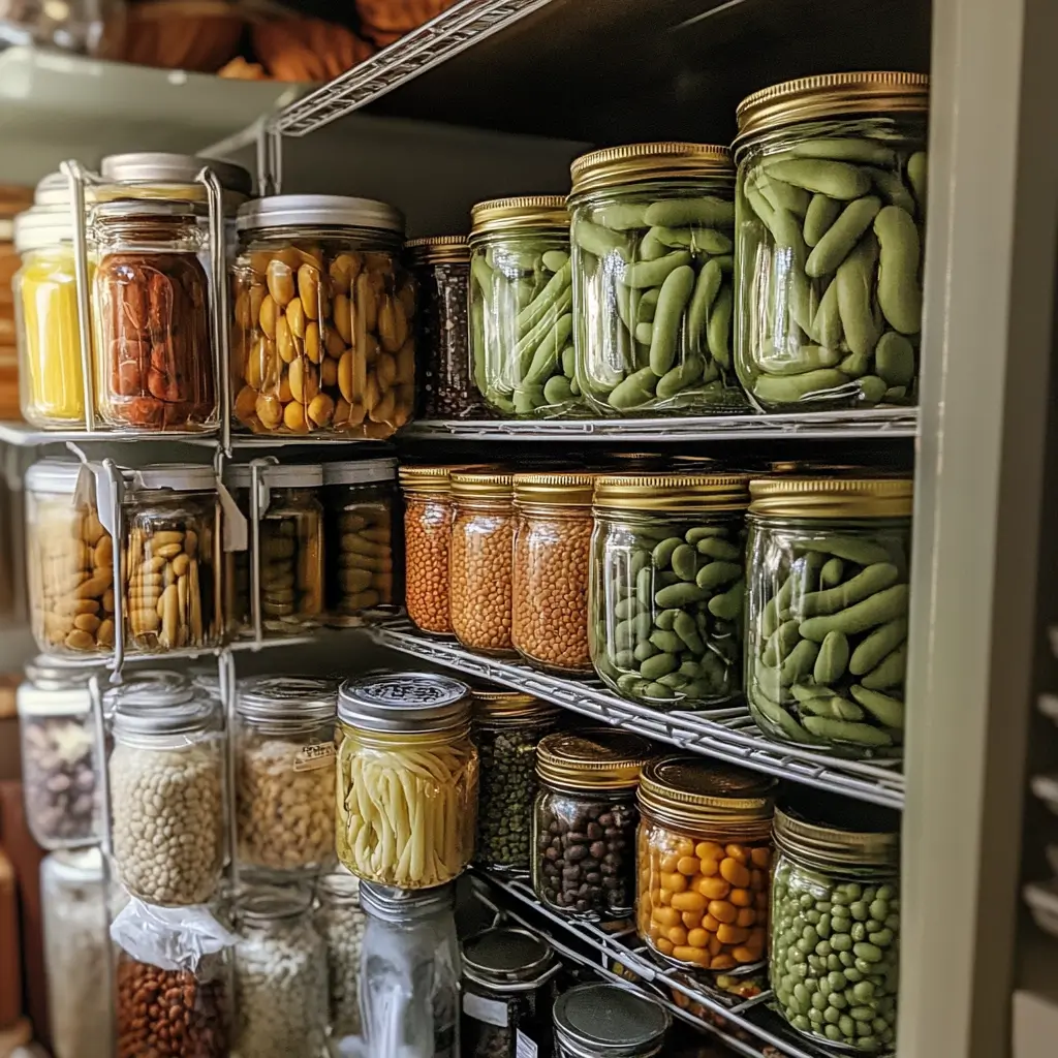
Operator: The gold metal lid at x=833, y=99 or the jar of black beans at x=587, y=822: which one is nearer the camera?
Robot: gold metal lid
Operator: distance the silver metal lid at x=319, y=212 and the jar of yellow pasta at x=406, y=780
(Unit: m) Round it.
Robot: 0.35
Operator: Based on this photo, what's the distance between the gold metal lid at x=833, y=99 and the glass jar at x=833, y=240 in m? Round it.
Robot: 0.06
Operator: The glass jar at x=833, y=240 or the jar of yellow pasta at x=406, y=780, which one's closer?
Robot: glass jar
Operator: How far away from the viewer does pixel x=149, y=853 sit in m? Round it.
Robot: 1.05
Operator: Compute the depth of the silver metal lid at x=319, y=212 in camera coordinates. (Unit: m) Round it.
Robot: 1.02
